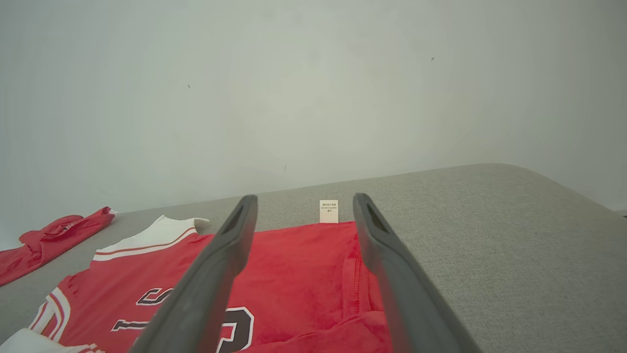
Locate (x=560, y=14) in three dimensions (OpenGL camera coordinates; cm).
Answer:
(51.9, 33.8, -46.6)

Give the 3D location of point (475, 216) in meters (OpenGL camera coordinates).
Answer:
(0.212, -0.053, -0.310)

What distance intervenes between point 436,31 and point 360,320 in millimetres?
572

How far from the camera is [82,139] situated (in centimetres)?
65.8

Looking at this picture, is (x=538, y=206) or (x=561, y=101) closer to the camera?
(x=538, y=206)

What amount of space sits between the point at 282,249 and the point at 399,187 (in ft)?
0.765

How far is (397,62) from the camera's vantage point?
529mm

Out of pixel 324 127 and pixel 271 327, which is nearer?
pixel 271 327

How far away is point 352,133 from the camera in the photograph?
0.594 metres

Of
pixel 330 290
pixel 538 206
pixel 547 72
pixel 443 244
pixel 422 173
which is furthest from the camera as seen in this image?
pixel 547 72

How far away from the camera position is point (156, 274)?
30.1cm

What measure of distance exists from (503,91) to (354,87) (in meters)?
0.336

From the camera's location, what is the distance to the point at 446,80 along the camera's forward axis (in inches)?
21.05

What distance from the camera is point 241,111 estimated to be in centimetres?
59.5

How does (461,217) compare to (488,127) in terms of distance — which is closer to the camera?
(461,217)

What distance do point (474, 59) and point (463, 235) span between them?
437 mm

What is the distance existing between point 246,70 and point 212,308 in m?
0.582

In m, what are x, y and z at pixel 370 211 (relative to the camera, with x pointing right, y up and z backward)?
(0.023, -0.014, -0.096)

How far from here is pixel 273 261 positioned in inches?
11.26

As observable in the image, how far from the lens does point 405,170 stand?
0.618 metres

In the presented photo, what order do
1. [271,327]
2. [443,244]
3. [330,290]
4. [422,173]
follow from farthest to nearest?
[422,173] → [443,244] → [330,290] → [271,327]

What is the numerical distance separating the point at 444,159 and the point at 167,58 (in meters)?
0.716

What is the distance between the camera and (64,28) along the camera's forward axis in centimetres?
55.8
